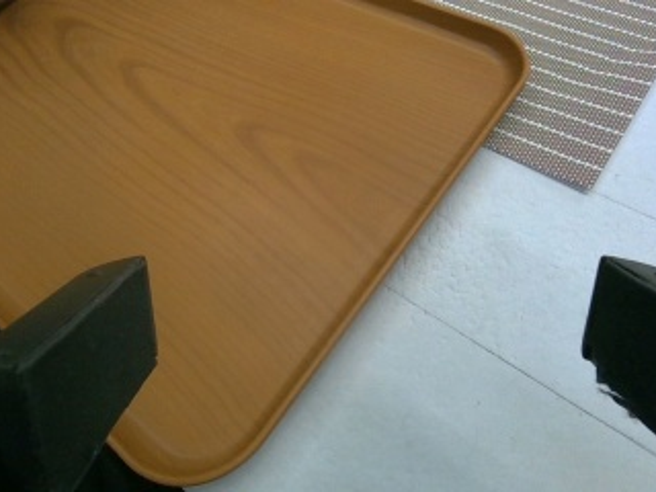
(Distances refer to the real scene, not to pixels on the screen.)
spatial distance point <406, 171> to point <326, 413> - 4.5 inches.
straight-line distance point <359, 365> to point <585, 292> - 3.8 inches.
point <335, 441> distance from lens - 6.4 inches.
